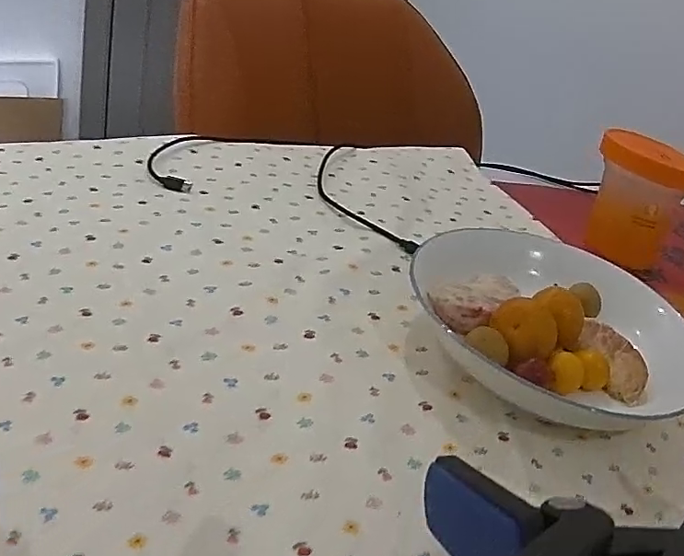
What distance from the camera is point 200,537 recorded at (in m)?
0.26

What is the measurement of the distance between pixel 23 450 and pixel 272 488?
0.11 meters

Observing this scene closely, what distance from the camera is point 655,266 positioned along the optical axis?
630 mm

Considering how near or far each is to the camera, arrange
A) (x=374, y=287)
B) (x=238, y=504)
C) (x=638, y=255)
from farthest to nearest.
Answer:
(x=638, y=255) → (x=374, y=287) → (x=238, y=504)

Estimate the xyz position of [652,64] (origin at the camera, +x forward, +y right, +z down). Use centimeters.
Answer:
(109.8, 56.9, -37.5)

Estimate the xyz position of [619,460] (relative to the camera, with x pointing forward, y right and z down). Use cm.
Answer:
(35.8, 16.1, 10.0)

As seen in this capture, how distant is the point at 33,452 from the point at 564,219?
563 mm

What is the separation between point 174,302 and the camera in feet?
1.33

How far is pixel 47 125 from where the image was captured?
1626 millimetres

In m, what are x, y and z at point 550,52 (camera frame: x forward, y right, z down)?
(1.355, 0.454, -0.470)

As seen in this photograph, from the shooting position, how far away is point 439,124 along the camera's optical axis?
0.92 m

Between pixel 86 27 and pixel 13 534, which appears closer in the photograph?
pixel 13 534

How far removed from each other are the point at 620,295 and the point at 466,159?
0.31 meters

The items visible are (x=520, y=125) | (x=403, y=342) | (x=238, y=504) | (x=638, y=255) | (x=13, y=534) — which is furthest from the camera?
(x=520, y=125)

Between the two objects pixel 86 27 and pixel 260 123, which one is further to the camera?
pixel 86 27

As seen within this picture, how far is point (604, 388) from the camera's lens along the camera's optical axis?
16.02 inches

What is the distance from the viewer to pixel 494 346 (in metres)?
0.38

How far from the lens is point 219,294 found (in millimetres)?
421

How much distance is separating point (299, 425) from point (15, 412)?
5.46 inches

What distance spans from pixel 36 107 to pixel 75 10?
27.8cm

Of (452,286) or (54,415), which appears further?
(452,286)

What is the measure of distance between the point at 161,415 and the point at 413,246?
0.27 m

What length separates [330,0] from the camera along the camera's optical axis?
0.86 m
